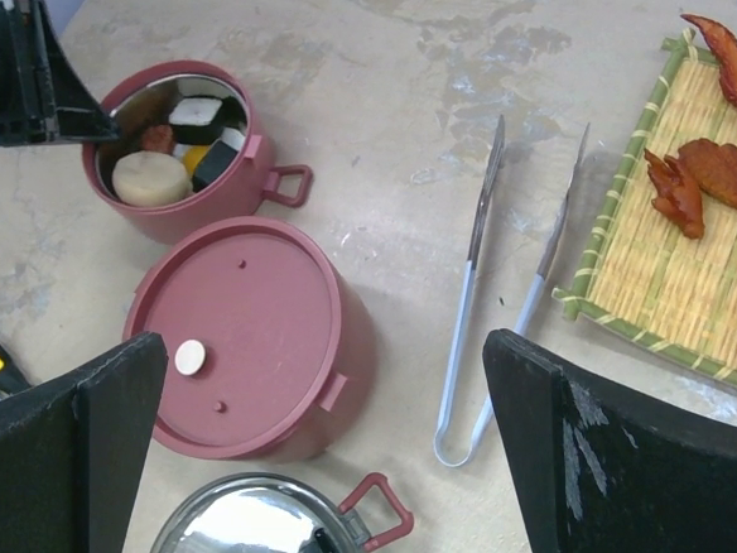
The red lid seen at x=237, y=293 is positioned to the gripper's left.
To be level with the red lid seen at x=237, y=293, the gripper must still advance 13.5 cm.
